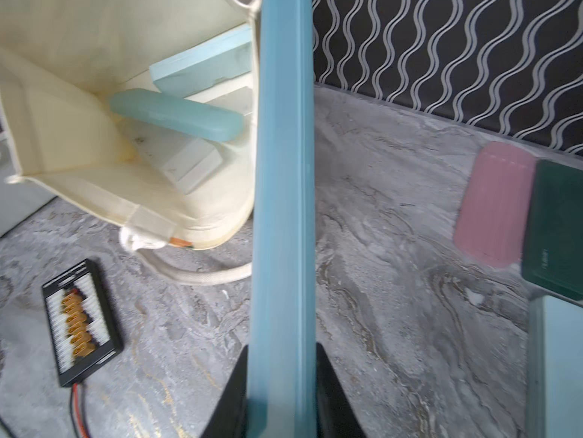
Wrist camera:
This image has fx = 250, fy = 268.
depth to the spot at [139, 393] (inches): 11.7
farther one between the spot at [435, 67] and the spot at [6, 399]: spot at [435, 67]
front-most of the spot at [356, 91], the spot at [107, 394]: spot at [107, 394]
